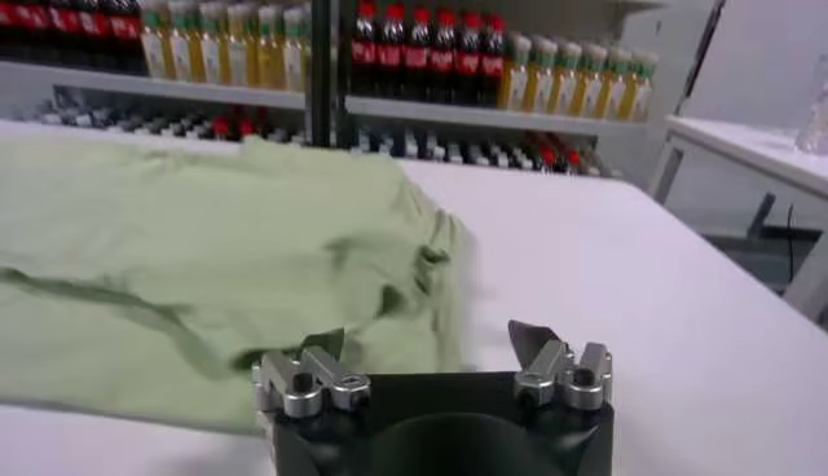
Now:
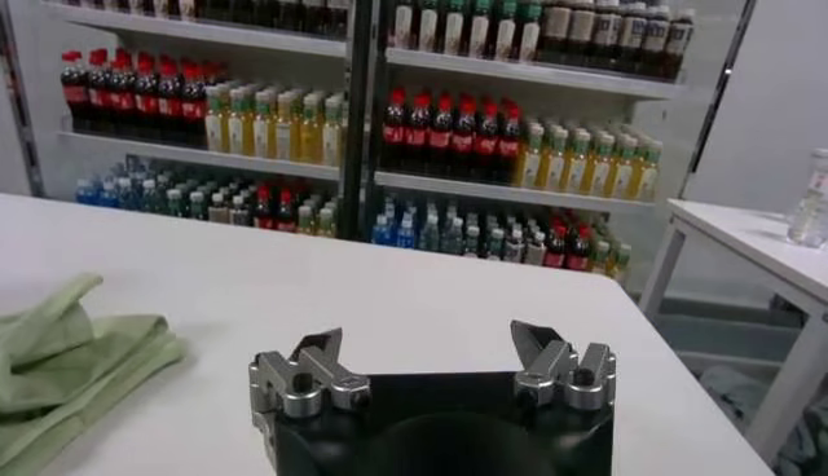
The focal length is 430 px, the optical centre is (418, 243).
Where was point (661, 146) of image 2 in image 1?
[657, 60]
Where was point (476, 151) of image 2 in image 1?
[458, 71]
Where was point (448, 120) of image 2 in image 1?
[425, 36]
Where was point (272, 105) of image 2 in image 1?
[221, 21]
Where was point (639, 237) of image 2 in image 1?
[629, 164]
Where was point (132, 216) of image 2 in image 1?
[41, 128]
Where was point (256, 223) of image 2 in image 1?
hidden
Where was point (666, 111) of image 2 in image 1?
[661, 22]
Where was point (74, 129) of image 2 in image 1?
out of view
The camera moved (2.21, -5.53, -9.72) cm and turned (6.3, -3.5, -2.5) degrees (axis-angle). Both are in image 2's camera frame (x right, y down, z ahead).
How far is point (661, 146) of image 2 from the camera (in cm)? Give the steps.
Same point in image 1: (657, 60)
Lens distortion: small
Corrected for the turn = (657, 60) rotated by (-6.3, 3.5, 2.5) degrees = (689, 119)
Parallax in x = 689 − 661 = 28 px
Pixels from centre = 689 − 418 = 271 px
Depth = (focal length × move right − pixels from centre × move ahead) / parallax = (430 × 2.21 − 271 × (-9.72)) / 28 = (950.3 − (-2634.12)) / 28 = 3584.42 / 28 = 128.0 cm
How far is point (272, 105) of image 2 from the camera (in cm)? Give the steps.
Same point in image 1: (221, 21)
Lens distortion: small
Corrected for the turn = (221, 21) rotated by (-6.3, 3.5, 2.5) degrees = (269, 75)
Parallax in y = 75 − 105 = -30 px
Pixels from centre = 75 − 243 = -168 px
Depth = (focal length × move down − pixels from centre × move ahead) / parallax = (430 × (-5.53) − (-168) × (-9.72)) / (-30) = (-2377.9 − 1632.96) / (-30) = -4010.86 / (-30) = 133.7 cm
